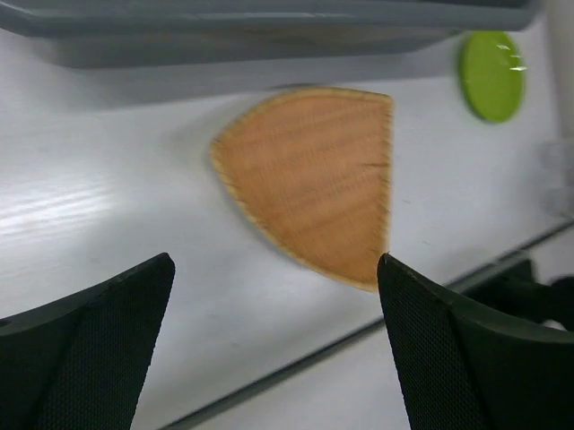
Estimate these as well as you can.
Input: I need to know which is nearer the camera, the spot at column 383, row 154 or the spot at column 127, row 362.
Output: spot at column 127, row 362
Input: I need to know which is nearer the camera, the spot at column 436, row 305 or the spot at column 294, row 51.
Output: spot at column 436, row 305
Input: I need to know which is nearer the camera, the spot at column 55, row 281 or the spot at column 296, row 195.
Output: spot at column 55, row 281
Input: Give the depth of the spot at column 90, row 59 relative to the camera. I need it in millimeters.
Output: 299
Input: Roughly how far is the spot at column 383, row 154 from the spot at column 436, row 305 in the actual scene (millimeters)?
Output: 352
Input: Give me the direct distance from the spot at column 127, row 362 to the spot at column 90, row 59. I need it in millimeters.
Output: 290
